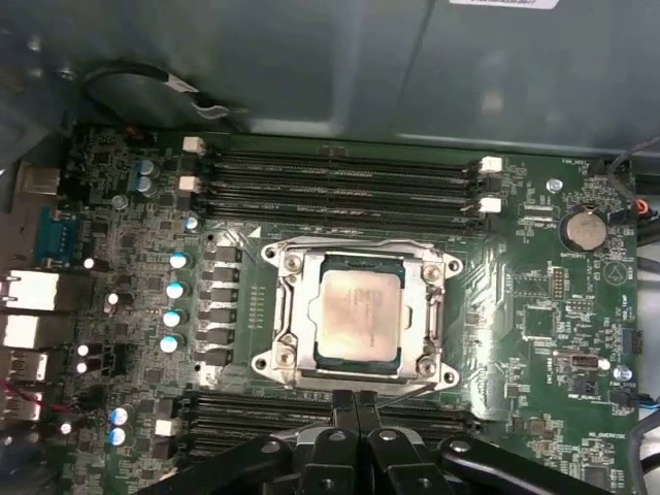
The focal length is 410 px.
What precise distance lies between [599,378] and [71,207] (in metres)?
0.285

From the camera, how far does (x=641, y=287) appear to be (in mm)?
224

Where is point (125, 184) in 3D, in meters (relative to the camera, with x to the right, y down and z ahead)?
(-0.107, -0.036, 0.215)

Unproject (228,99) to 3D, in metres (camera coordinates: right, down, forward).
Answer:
(-0.047, -0.072, 0.193)

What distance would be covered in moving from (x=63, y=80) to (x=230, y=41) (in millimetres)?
78

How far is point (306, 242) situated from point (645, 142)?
16.4cm

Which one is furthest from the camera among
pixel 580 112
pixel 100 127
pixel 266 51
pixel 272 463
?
pixel 100 127

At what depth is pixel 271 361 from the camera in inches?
7.91

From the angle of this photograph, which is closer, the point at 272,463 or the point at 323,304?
the point at 272,463

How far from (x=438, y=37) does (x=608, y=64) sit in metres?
0.061

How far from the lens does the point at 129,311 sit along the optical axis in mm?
206

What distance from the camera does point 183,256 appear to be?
0.662 ft

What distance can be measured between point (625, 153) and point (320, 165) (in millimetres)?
147

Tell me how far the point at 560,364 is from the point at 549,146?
0.111 metres

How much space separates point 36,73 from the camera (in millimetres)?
155

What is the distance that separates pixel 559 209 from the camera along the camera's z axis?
0.214 metres

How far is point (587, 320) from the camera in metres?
0.207

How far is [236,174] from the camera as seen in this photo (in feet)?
0.698

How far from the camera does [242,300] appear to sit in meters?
0.208

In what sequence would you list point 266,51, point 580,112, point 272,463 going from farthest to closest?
point 580,112
point 266,51
point 272,463

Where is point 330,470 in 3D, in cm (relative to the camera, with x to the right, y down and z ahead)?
(0.1, 5.0, 9.3)

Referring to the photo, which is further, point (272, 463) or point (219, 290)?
point (219, 290)

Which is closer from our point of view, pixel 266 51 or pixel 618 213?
pixel 266 51
